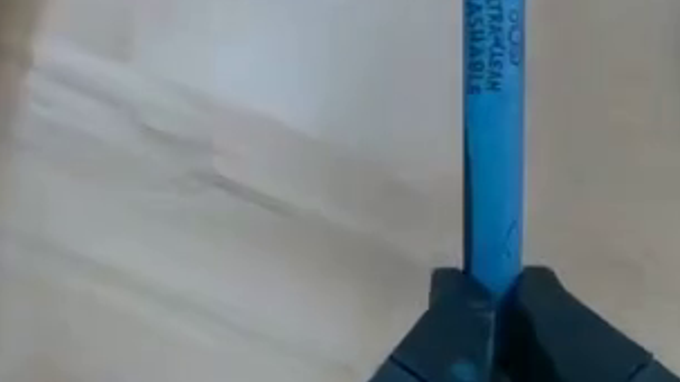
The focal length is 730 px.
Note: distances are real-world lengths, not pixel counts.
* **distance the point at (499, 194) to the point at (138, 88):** 75 mm
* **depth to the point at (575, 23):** 114 mm
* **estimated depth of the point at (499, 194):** 95 mm
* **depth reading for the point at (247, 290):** 140 mm
